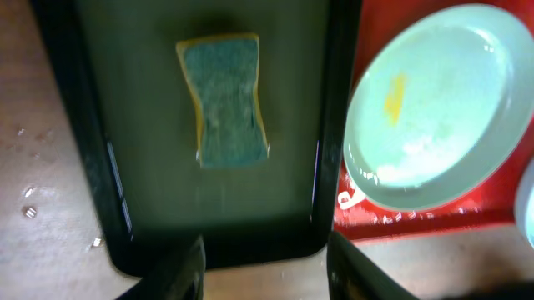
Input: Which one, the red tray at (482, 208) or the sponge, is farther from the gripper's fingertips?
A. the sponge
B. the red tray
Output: B.
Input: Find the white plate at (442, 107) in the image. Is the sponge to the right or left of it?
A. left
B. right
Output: A.
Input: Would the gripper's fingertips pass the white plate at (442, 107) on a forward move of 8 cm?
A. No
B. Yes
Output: A.
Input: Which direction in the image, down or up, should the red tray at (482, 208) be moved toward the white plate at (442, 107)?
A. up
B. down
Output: A.
